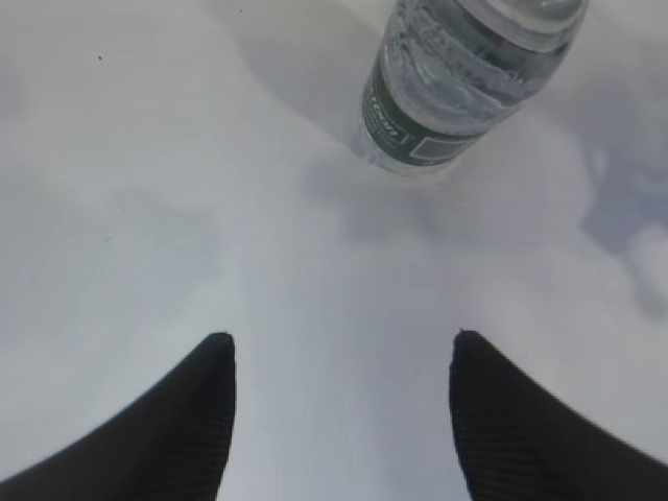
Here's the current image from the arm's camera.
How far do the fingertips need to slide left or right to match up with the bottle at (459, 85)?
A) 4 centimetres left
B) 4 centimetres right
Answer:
B
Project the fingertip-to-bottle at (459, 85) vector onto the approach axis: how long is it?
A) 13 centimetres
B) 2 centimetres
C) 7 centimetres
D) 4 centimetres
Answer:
C
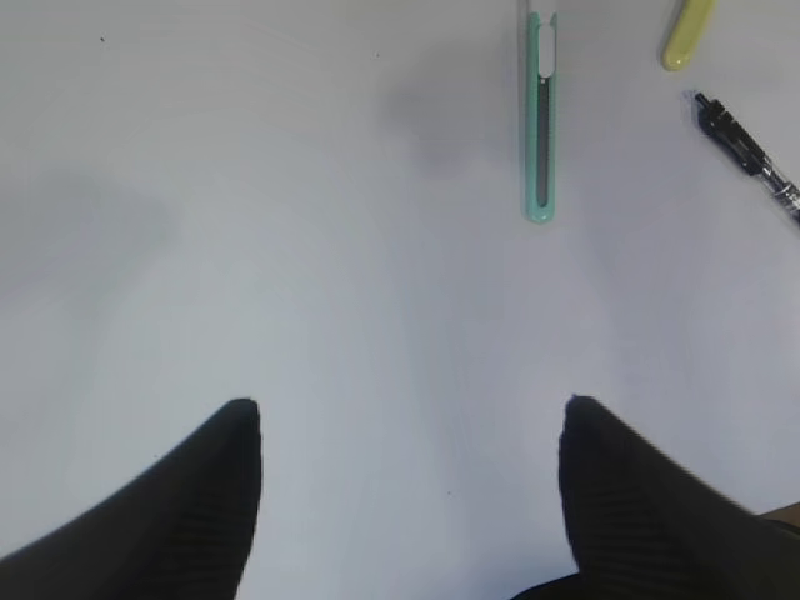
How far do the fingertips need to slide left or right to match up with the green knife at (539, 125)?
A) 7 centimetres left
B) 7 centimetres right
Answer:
B
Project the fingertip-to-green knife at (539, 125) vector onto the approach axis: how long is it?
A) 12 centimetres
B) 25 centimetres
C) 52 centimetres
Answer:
B
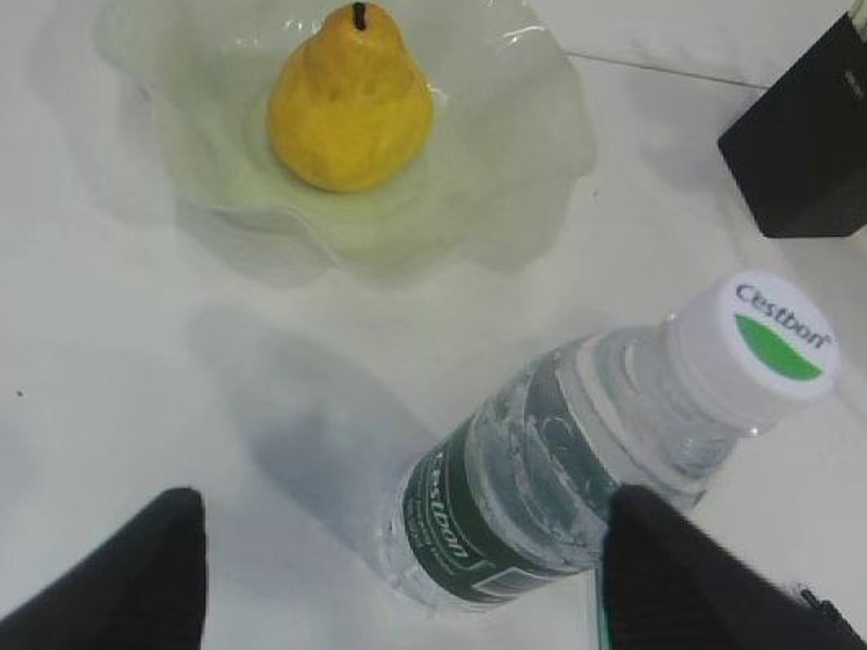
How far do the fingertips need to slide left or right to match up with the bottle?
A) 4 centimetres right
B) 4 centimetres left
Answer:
A
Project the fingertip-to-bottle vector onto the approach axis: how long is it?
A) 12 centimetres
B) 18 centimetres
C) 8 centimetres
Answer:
C
